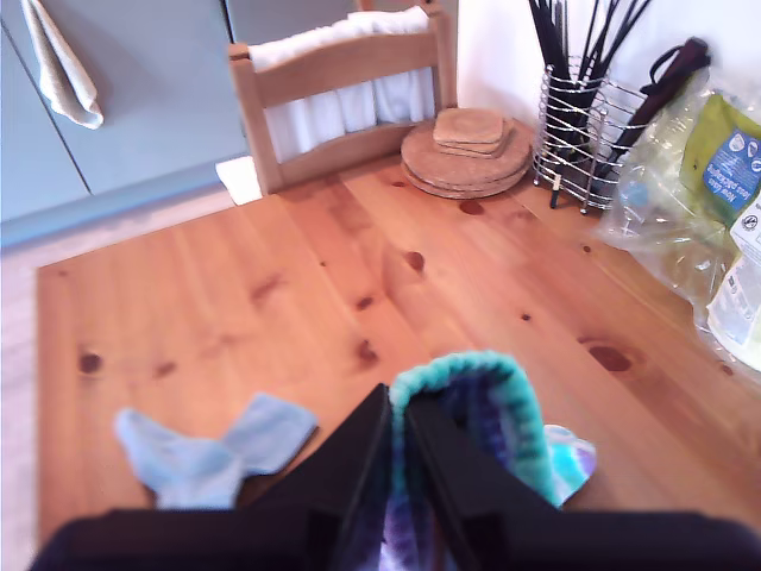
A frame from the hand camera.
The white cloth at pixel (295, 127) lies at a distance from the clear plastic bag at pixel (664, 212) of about 50 centimetres.
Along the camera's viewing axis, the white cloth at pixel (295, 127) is 78 centimetres out.
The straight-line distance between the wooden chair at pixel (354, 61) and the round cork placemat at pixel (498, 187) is 27 centimetres.
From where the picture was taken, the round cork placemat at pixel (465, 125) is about 79 centimetres away.
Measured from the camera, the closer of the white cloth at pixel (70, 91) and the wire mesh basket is the wire mesh basket.
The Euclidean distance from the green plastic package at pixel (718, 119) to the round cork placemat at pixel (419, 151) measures 39 centimetres.
